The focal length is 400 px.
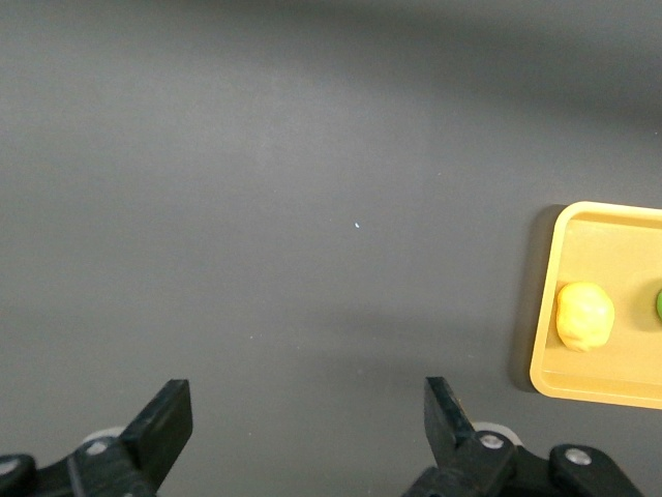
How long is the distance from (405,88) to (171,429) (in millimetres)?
496

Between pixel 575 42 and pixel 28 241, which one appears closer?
pixel 575 42

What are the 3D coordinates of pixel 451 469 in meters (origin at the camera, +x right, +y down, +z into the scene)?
(0.027, 0.049, 0.091)

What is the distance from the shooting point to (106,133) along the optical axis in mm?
534

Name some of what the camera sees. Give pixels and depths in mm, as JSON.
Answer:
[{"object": "tray", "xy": [579, 377], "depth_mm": 555}]

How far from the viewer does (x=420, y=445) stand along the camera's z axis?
22.60 inches

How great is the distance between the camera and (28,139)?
536 mm

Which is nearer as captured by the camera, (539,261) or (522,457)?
(522,457)

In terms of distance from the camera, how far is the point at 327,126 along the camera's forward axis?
527 millimetres

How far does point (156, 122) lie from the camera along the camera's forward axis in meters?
0.53

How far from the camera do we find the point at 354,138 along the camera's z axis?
0.53 m

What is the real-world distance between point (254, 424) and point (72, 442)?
27.2 centimetres

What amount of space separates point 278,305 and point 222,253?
105 millimetres

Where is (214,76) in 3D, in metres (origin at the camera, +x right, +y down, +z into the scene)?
(-0.157, -0.232, 0.523)

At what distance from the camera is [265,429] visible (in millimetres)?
576

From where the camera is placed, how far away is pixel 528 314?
1.804 ft

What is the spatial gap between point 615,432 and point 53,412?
31.95 inches

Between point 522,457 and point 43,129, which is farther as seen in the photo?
point 43,129
